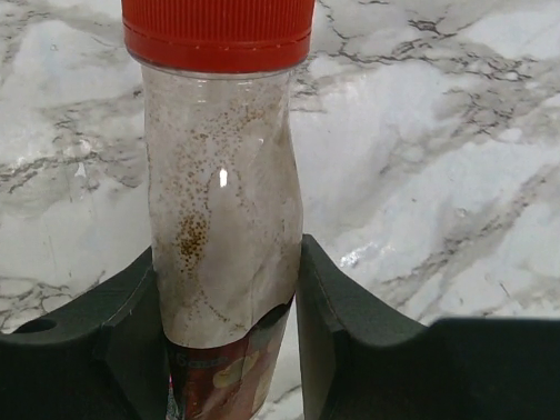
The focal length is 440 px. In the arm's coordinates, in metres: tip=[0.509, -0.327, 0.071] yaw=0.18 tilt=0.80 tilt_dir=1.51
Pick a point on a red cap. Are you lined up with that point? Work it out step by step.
Red cap: at (218, 5)
Spot straight below the gripper: (238, 242)
Gap right in the image ~ -0.015 m
Gap up in the image ~ 0.058 m
Image right, in the arm's axes = (cos(yaw), sin(yaw)) = (cos(0.18), sin(0.18)) = (0.984, 0.179)
Image up, in the arm's axes = (-sin(yaw), cos(yaw)) = (-0.179, 0.984)
Move = gap right * image right + gap up * image up = -0.015 * (0.984, 0.179) + 0.058 * (-0.179, 0.984) = (-0.025, 0.054) m
Target = tip + move = (0.509, -0.327) + (-0.025, 0.054) = (0.484, -0.273) m
Length of the move = sqrt((-0.025)**2 + 0.054**2) = 0.060 m
Lined up (within 0.02 m)? 0.060 >= 0.02, so no
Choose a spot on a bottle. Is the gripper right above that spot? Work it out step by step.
Bottle: at (221, 170)
Spot straight below the gripper: (238, 242)
Gap right in the image ~ -0.013 m
Gap up in the image ~ 0.028 m
Image right, in the arm's axes = (cos(yaw), sin(yaw)) = (cos(0.18), sin(0.18)) = (0.984, 0.179)
Image up, in the arm's axes = (-sin(yaw), cos(yaw)) = (-0.179, 0.984)
Move = gap right * image right + gap up * image up = -0.013 * (0.984, 0.179) + 0.028 * (-0.179, 0.984) = (-0.018, 0.025) m
Target = tip + move = (0.509, -0.327) + (-0.018, 0.025) = (0.491, -0.302) m
Length of the move = sqrt((-0.018)**2 + 0.025**2) = 0.031 m
Lined up (within 0.02 m)? 0.031 >= 0.02, so no
